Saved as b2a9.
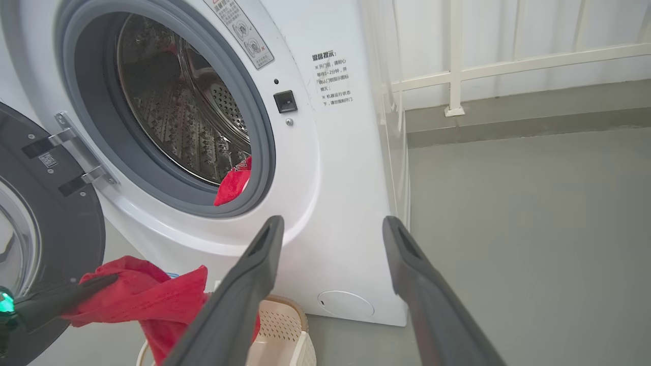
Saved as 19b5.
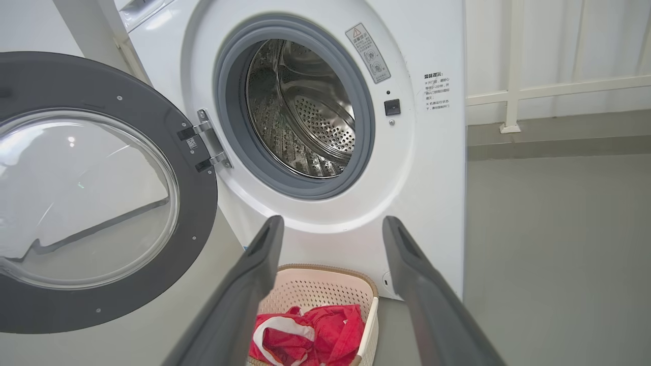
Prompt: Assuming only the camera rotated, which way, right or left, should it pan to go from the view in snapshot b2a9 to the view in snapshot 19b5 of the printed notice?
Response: left

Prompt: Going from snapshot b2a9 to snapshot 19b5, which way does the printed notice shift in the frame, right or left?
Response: right

